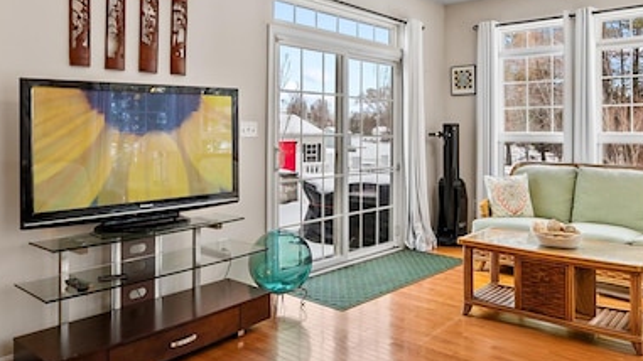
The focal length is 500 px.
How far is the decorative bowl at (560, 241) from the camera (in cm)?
315.2
